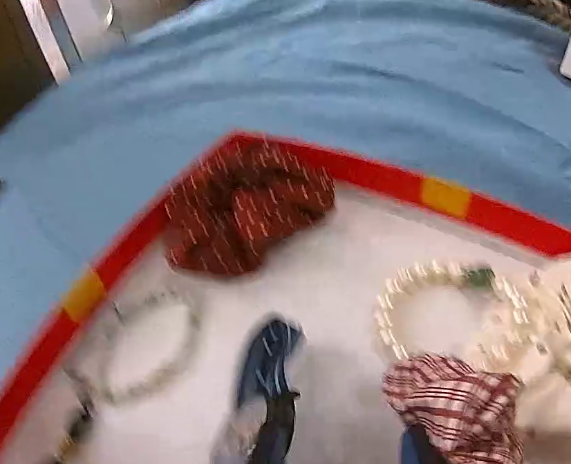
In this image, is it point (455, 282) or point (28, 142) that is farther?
point (28, 142)

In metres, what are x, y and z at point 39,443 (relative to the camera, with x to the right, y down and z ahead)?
(-0.125, 0.094, 0.163)

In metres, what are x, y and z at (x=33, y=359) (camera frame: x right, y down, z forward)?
(-0.127, 0.055, 0.177)

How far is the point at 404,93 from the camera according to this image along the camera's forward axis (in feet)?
1.032

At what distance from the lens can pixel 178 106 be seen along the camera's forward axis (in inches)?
13.99

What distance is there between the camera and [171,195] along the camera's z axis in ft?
0.714

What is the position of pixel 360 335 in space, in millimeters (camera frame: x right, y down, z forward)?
(32, 44, 178)

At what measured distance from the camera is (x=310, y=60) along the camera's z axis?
38.1cm

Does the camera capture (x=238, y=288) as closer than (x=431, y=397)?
No

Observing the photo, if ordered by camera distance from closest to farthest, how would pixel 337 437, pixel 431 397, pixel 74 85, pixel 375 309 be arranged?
pixel 431 397 → pixel 337 437 → pixel 375 309 → pixel 74 85

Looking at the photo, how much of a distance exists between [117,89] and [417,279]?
1.233ft

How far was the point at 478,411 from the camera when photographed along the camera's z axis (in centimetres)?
9.6

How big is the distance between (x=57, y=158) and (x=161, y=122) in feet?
0.347

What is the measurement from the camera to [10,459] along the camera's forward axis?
0.521ft

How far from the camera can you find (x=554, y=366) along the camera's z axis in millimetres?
127

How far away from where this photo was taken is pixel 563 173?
23.5 centimetres

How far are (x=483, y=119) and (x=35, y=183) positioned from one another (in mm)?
365

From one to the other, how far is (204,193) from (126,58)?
0.375 meters

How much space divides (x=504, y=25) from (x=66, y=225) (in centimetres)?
46.3

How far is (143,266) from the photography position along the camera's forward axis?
0.227 metres

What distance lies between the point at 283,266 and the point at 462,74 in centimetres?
25.2

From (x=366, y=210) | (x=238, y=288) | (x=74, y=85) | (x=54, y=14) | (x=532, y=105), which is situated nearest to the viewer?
(x=238, y=288)

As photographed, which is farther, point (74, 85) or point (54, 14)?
point (54, 14)
